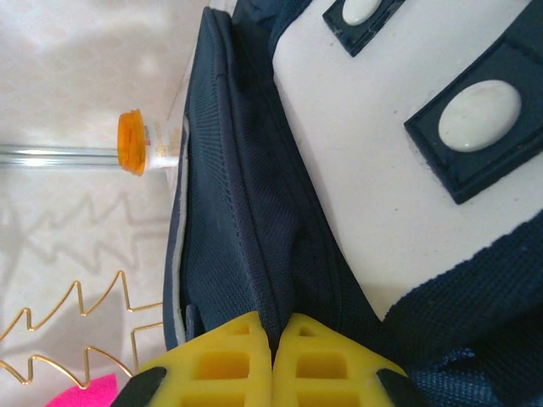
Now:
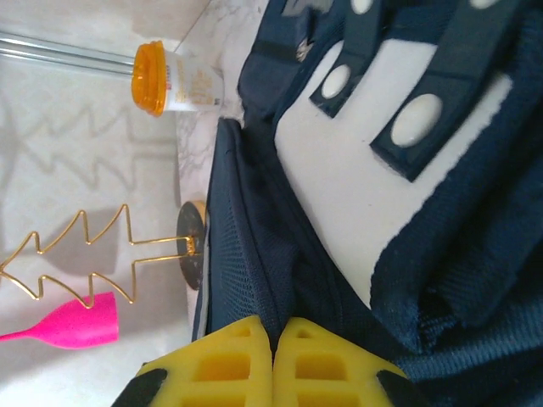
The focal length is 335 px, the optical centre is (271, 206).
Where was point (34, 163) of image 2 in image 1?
[36, 255]
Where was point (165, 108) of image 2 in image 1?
[147, 164]
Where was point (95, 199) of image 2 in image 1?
[97, 284]
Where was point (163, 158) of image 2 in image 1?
[163, 236]
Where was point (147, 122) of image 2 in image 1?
[144, 204]
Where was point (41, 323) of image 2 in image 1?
out of view
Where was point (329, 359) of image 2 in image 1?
on the gripper
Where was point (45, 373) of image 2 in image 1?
out of view
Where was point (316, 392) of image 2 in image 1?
on the gripper
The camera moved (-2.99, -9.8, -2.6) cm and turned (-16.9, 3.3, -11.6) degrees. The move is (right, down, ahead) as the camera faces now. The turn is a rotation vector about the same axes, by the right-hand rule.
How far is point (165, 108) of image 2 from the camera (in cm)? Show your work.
Same point in image 1: (147, 164)
Lens distortion: small
With the camera's turn undone = (147, 164) rotated by (16.9, -3.3, 11.6) degrees = (134, 24)
Parallax in y = 24 - 108 = -84 px
Pixels from centre = 24 - 206 = -182 px
Depth = (focal length × move down - pixels from centre × move ahead) / parallax = (335 × (-9.8) - (-182) × (-2.6)) / (-84) = (-3283 - 473.2) / (-84) = -3756.2 / (-84) = 44.7 cm
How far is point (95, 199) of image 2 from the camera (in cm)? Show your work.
Same point in image 1: (97, 284)
Lens distortion: small
With the camera's turn undone = (97, 284) rotated by (16.9, -3.3, 11.6) degrees = (71, 146)
Parallax in y = 146 - 199 = -53 px
Pixels from centre = 146 - 206 = -60 px
Depth = (focal length × move down - pixels from centre × move ahead) / parallax = (335 × (-9.8) - (-60) × (-2.6)) / (-53) = (-3283 - 156) / (-53) = -3439 / (-53) = 64.9 cm
